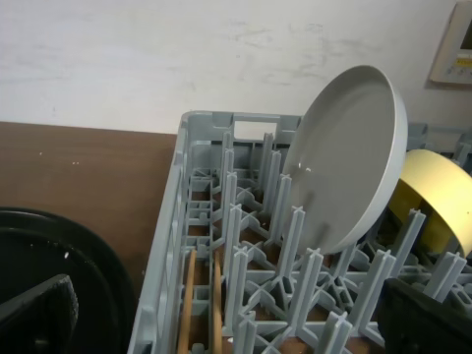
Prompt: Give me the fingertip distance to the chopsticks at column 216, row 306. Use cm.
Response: 19.1

